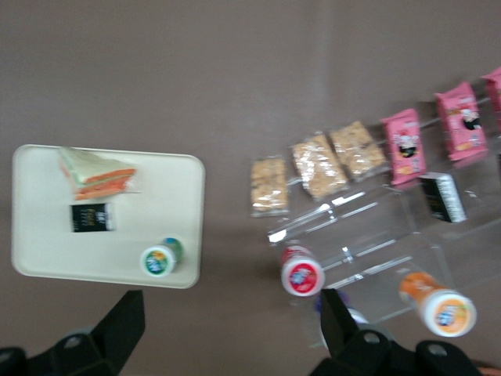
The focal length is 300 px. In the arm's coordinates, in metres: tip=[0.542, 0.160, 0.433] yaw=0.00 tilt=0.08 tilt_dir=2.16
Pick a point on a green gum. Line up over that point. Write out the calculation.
Green gum: pixel (159, 260)
Spot straight below the gripper: (260, 205)
Error right in the image ≈ -0.176 m
Error up in the image ≈ -0.089 m
Image right, in the arm's axes = (cos(yaw), sin(yaw)) = (cos(0.00), sin(0.00)) = (1.000, 0.000)
Image up, in the arm's axes = (-sin(yaw), cos(yaw)) = (0.000, 1.000)
Move = error right × image right + error up × image up = -0.176 × (1.000, 0.000) + (-0.089) × (0.000, 1.000) = (-0.176, -0.089) m
New position = tip + move = (0.542, 0.160) + (-0.176, -0.089) = (0.366, 0.071) m
Distance to move = √((-0.176)² + (-0.089)²) = 0.197 m
Lined up before moving (within 0.02 m)? 0.197 ≥ 0.02, so no
